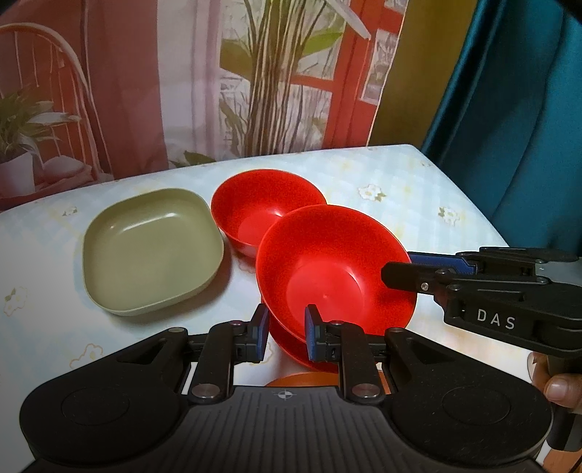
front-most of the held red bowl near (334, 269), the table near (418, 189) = The held red bowl.
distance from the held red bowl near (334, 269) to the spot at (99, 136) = 427 mm.
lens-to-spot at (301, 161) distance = 423 mm.
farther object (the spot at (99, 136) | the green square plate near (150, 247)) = The spot at (99, 136).
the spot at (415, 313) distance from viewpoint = 264 mm.
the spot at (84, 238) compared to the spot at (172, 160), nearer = The spot at (84, 238).
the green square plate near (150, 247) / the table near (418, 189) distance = 411 mm.
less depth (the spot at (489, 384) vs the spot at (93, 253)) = The spot at (489, 384).
